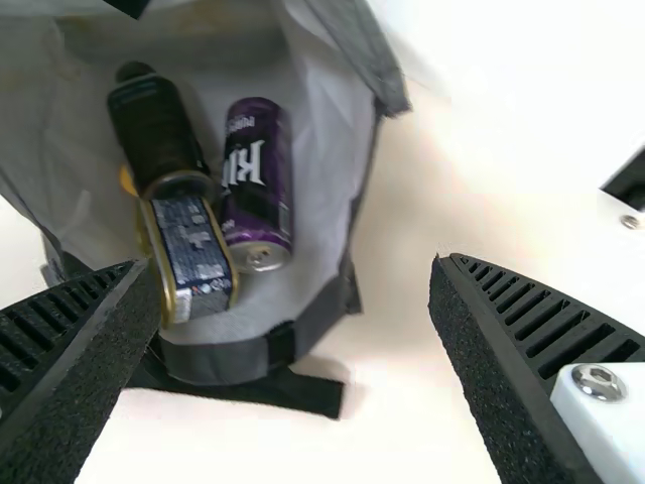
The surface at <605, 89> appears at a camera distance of 32.3 centimeters.
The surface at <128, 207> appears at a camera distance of 33.3 centimeters.
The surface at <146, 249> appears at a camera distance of 28.9 centimeters.
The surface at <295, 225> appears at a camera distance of 33.1 centimeters.
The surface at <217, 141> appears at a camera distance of 39.3 centimeters.
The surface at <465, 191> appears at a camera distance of 37.6 centimeters.
